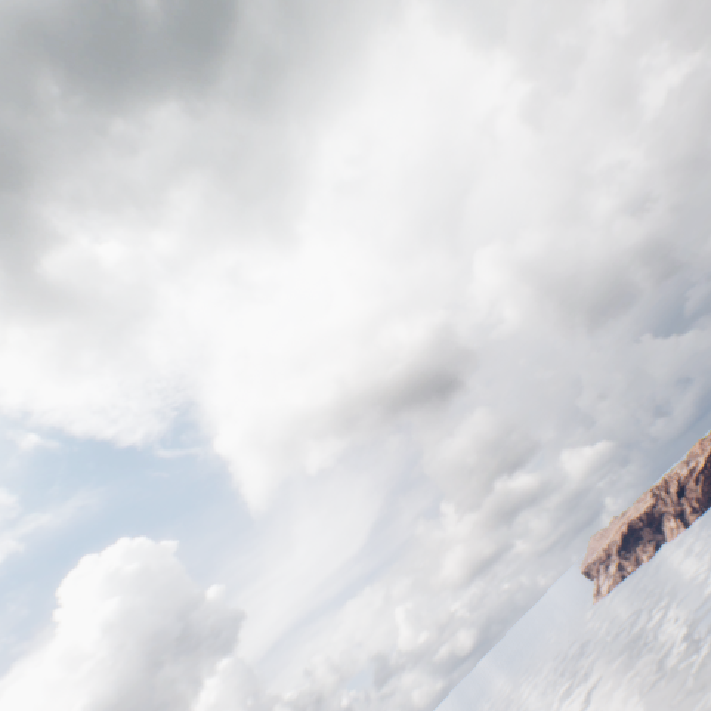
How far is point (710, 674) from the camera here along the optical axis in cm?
7061

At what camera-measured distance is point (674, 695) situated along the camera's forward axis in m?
74.7

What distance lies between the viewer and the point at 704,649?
258ft

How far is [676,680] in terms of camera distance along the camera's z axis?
257ft
